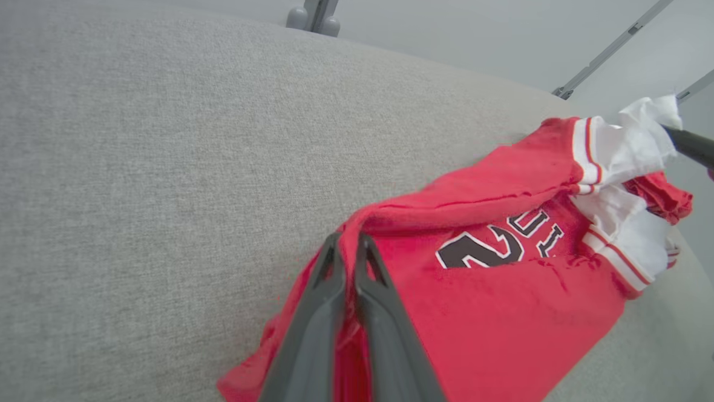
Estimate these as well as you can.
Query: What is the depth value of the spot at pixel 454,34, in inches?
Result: 28.4 in.
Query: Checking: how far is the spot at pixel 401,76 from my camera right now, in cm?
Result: 32.7 cm, roughly.
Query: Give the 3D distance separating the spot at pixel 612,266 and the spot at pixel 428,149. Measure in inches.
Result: That's roughly 7.2 in.
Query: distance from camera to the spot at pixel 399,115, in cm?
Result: I'd say 27.2 cm.
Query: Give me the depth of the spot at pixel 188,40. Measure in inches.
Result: Roughly 9.0 in from the viewpoint.
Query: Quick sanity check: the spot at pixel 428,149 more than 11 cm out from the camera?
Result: Yep
